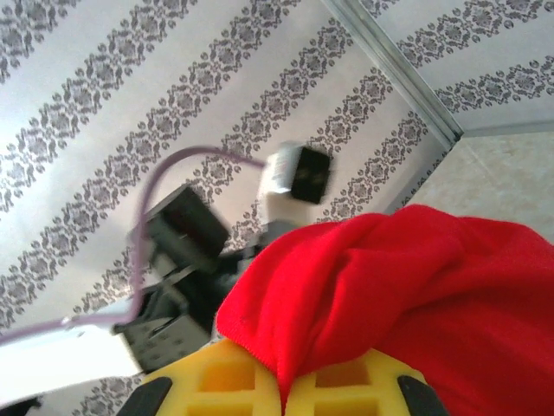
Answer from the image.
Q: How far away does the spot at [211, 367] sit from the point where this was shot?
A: Looks like 6.9 centimeters.
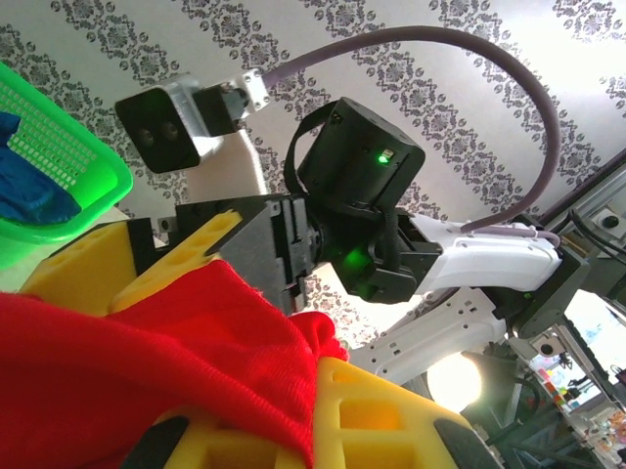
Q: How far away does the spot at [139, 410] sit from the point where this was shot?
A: Looks like 6.7 centimeters.
